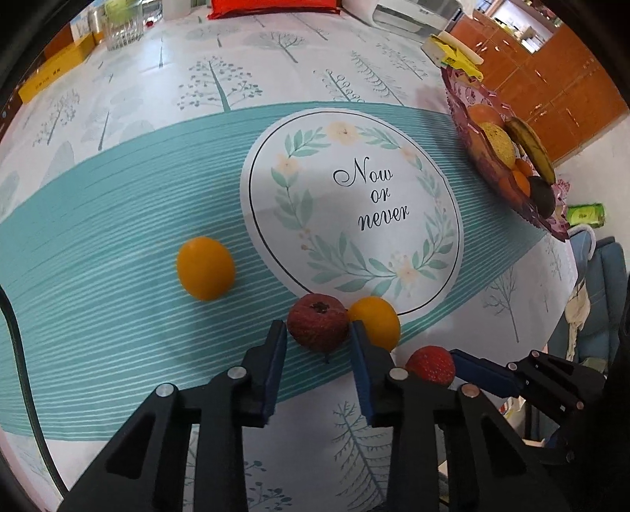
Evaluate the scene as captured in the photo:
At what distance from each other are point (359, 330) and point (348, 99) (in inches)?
9.33

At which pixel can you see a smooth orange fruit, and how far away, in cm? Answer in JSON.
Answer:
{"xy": [375, 322], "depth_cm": 13.0}

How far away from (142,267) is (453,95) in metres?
0.31

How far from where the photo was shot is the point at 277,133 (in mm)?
180

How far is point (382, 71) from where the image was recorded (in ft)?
0.85

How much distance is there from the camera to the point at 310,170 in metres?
0.18

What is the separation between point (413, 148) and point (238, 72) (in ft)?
0.69

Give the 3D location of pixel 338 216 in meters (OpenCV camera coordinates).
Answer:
(0.018, -0.037, 0.173)

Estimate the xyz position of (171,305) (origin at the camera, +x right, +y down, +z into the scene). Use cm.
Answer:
(-8.7, 2.4, 13.0)

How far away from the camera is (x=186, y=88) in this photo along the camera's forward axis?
0.17 meters

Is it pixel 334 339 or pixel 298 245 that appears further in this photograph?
pixel 298 245

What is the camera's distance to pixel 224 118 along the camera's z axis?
0.17 m

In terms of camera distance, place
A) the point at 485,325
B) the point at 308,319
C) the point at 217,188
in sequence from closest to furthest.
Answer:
1. the point at 308,319
2. the point at 217,188
3. the point at 485,325

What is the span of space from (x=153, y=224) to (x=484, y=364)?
0.774ft

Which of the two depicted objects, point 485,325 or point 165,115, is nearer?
point 165,115

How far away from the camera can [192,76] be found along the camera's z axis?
179 millimetres

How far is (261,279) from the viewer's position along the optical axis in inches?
5.84

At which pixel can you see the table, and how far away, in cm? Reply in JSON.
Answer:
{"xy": [130, 130], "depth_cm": 14.8}

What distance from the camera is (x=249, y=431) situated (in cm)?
12.2
